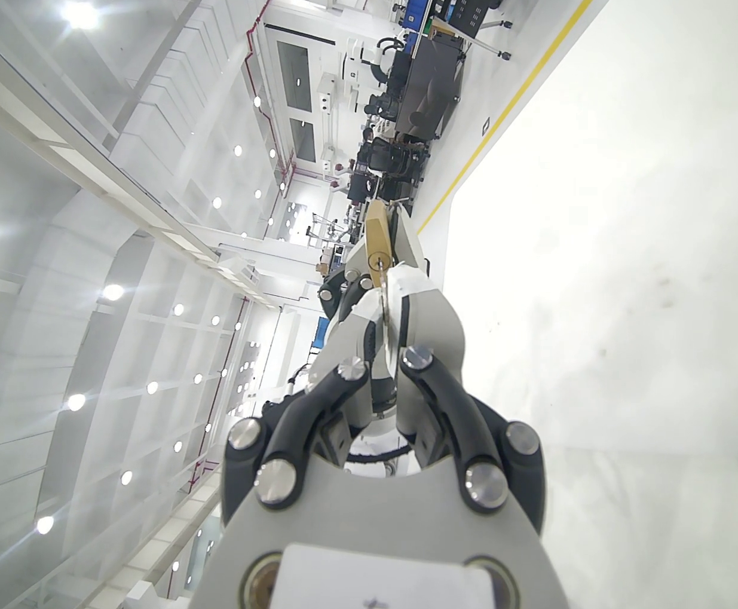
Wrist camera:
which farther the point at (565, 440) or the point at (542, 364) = point at (542, 364)
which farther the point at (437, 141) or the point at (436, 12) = point at (437, 141)
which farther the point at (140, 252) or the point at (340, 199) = point at (340, 199)
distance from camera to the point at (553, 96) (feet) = 1.2
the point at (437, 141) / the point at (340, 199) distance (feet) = 9.5
